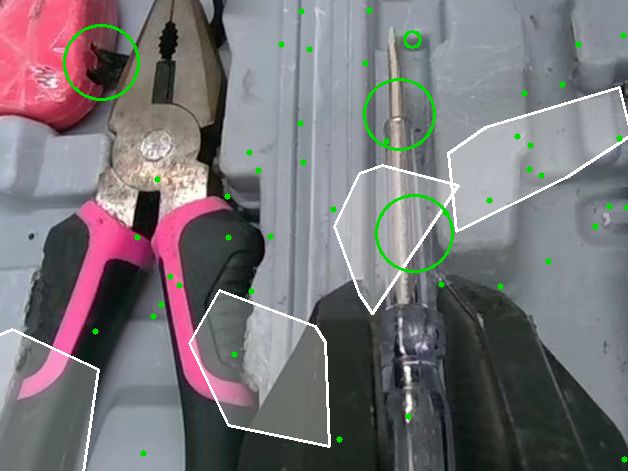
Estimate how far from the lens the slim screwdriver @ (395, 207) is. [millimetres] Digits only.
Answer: 114
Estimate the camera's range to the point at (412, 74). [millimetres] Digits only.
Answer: 133
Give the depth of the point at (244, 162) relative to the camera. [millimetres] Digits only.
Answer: 130
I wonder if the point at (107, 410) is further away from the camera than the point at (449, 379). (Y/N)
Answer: Y.
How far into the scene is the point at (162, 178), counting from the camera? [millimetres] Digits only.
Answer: 133
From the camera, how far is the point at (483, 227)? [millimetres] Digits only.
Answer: 115
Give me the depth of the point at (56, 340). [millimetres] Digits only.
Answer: 125
